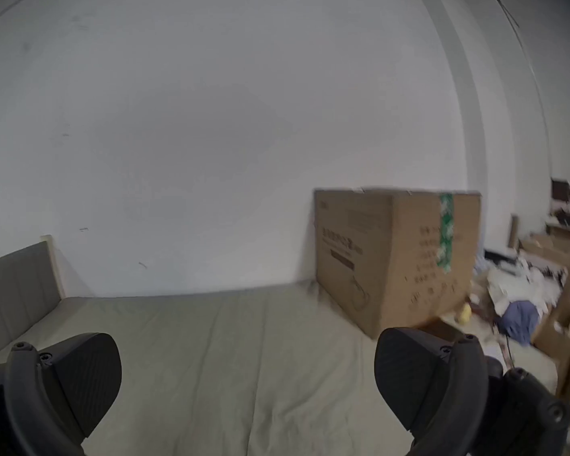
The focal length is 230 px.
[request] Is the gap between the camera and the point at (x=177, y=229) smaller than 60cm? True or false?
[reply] false
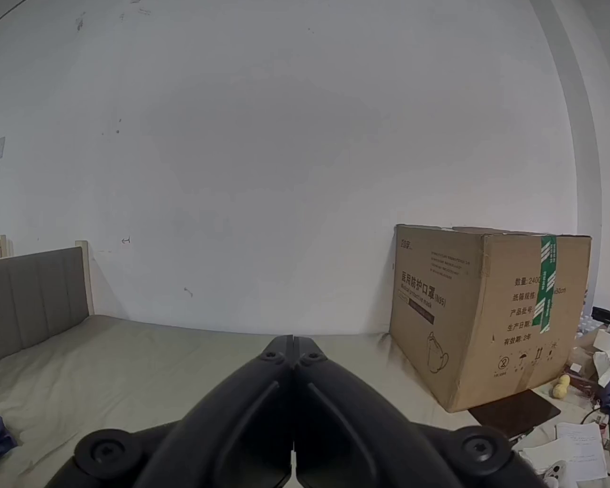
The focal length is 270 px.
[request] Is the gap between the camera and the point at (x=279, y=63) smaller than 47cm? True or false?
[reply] false
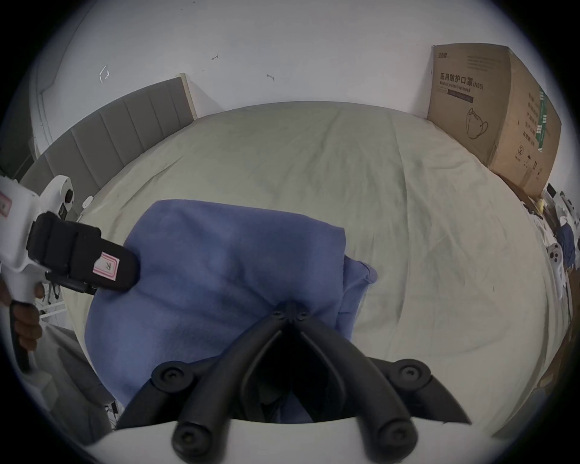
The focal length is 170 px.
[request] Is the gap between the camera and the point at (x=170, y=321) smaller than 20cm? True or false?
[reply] true
